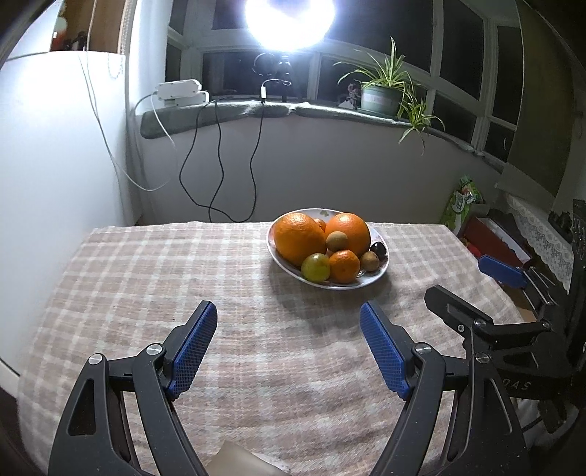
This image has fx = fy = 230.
Taking depth into account, point 355,185 and point 192,402 are 70.3 centimetres apart.
From the viewpoint of this photo, point 427,283 is 30.1 centimetres away.
From the viewpoint of this photo, point 355,185 is 69.4 centimetres away.
Between point 381,392 and point 174,201, the distance is 68.0 centimetres.
